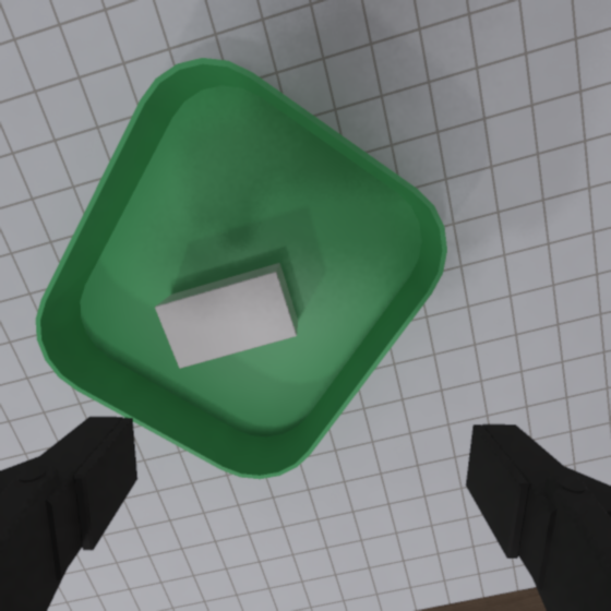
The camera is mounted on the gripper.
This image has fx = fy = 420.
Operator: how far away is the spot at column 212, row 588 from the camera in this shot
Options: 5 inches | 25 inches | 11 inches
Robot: 11 inches
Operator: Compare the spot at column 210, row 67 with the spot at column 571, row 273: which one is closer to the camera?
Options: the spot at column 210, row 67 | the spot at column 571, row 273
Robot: the spot at column 210, row 67
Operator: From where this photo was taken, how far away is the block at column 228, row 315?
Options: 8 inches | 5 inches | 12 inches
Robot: 8 inches
